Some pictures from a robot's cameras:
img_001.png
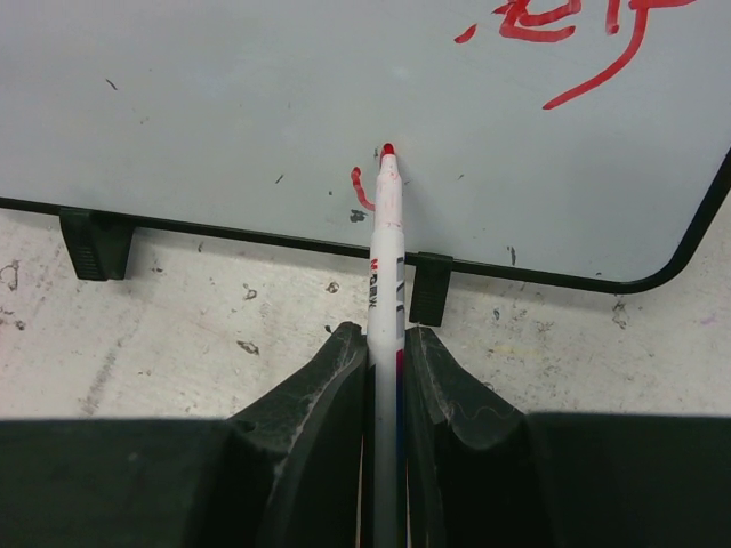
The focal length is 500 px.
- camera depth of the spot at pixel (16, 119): 189 millimetres.
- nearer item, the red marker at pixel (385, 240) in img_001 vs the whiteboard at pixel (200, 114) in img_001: The red marker.
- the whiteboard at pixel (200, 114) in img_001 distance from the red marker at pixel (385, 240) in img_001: 80 millimetres.
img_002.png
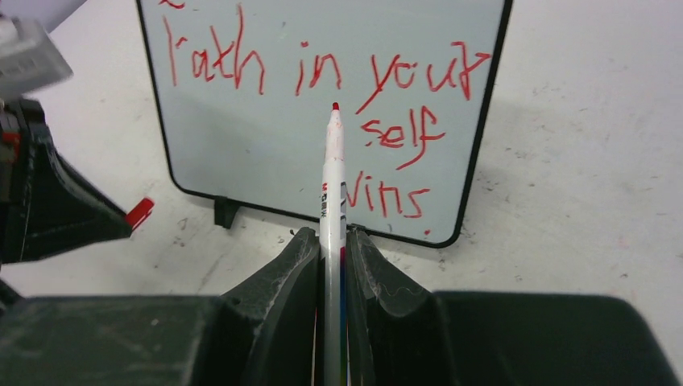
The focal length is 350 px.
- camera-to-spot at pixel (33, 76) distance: 190 millimetres.
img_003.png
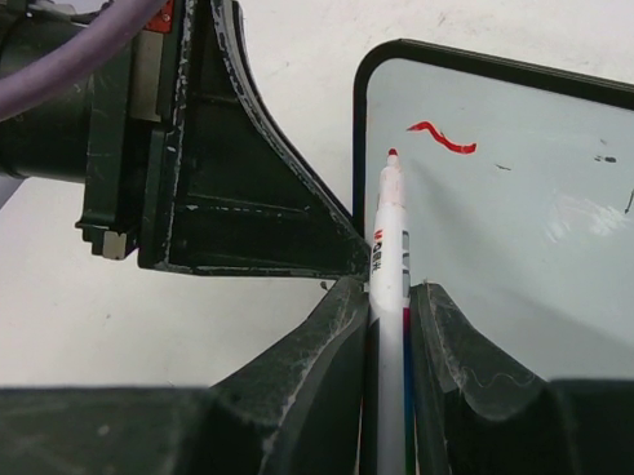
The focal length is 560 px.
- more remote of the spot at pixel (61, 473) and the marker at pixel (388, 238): The marker at pixel (388, 238).
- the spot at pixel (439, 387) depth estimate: 76 millimetres.
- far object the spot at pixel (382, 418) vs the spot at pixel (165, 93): The spot at pixel (165, 93).
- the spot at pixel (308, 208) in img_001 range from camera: 186 millimetres.
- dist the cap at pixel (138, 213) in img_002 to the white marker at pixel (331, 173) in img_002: 239 millimetres.
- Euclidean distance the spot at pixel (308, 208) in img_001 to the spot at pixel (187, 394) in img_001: 101 millimetres.
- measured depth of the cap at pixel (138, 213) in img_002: 304 millimetres.
